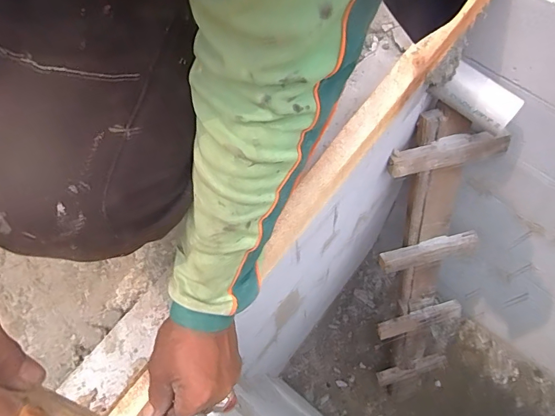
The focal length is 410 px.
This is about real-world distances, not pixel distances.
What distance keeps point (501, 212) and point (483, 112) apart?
0.527m

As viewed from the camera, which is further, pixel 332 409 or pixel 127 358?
pixel 332 409

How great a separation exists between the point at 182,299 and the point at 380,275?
5.804ft

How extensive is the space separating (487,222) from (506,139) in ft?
1.368

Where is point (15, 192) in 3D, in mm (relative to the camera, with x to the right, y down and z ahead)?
(-165, -10, 274)

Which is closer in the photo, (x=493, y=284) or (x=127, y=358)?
(x=127, y=358)

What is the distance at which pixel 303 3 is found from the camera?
21.8 centimetres

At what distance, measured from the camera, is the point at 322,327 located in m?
1.950

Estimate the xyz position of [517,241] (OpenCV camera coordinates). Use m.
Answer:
(0.766, 0.108, 1.246)

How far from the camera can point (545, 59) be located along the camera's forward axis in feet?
2.493

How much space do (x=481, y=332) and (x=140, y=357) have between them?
1.834m

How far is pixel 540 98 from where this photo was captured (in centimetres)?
82.0

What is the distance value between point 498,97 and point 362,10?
68.5cm

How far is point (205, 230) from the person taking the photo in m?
0.347

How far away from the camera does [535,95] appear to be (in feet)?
2.694

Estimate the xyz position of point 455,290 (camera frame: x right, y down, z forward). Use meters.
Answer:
(0.753, 0.349, 1.667)

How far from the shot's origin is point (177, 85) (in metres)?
0.306

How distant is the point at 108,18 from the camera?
0.289 m

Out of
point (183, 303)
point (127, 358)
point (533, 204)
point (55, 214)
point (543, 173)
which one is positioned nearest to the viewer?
point (55, 214)

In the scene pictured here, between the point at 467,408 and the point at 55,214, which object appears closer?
the point at 55,214

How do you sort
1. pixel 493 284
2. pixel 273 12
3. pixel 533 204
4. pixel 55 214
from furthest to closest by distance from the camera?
pixel 493 284 > pixel 533 204 > pixel 55 214 > pixel 273 12

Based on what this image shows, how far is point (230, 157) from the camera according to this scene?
305mm

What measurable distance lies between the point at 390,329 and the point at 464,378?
749mm
